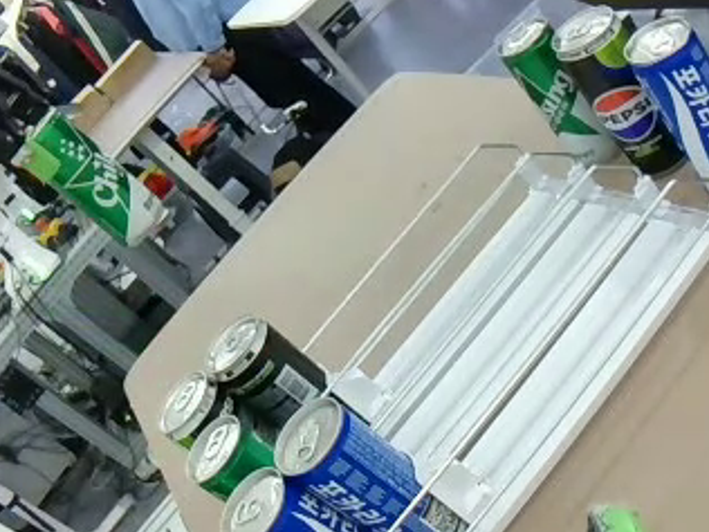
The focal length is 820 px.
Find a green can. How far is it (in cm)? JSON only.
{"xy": [61, 156], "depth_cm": 61.3}
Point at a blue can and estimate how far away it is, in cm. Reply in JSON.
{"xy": [669, 59], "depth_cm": 49.8}
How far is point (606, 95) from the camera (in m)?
0.585
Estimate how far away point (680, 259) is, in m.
0.555
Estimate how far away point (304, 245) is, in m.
0.968
